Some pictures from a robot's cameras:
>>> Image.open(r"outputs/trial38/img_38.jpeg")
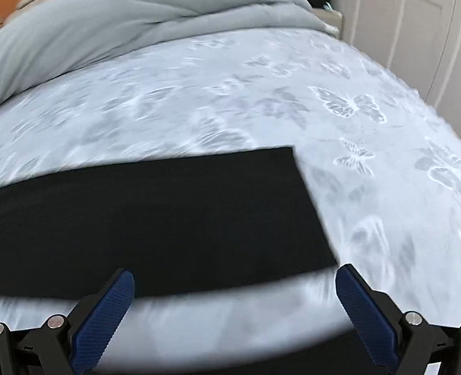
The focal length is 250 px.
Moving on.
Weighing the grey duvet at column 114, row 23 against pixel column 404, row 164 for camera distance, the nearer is pixel column 404, row 164.
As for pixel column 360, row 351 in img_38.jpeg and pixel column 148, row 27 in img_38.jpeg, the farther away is pixel column 148, row 27 in img_38.jpeg.
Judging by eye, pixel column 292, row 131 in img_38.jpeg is 32.4 centimetres from the camera.
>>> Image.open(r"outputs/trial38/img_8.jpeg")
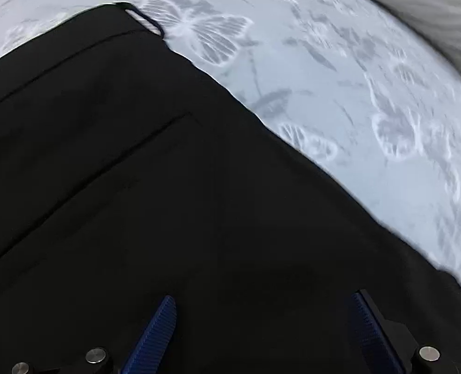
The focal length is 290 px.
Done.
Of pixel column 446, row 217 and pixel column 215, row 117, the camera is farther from pixel column 446, row 217.
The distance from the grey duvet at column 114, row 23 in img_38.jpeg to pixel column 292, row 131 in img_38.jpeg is 63.9 centimetres.
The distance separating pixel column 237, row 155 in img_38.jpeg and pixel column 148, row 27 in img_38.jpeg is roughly 62.9 centimetres.
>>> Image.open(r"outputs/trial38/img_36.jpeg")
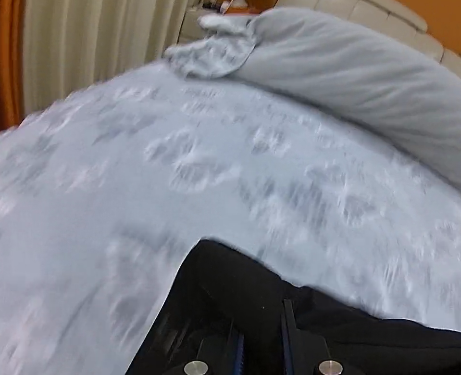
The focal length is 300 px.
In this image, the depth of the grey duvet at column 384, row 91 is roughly 63.0 centimetres.
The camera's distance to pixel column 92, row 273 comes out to 25.4 centimetres.
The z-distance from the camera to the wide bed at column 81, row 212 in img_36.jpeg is 30.2 centimetres.
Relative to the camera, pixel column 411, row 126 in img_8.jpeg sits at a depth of 27.2 centimetres.
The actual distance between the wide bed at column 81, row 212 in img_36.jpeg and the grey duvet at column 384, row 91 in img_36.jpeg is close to 67.8 centimetres.
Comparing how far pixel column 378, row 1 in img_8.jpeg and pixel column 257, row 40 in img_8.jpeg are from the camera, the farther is pixel column 378, row 1 in img_8.jpeg.
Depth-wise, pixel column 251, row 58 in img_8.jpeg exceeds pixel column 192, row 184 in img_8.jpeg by 9.4 centimetres.
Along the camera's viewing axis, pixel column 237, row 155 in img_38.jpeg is 29.1 centimetres out.
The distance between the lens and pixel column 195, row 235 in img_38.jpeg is 22.1 centimetres.
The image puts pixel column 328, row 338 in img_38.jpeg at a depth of 15.4 centimetres.
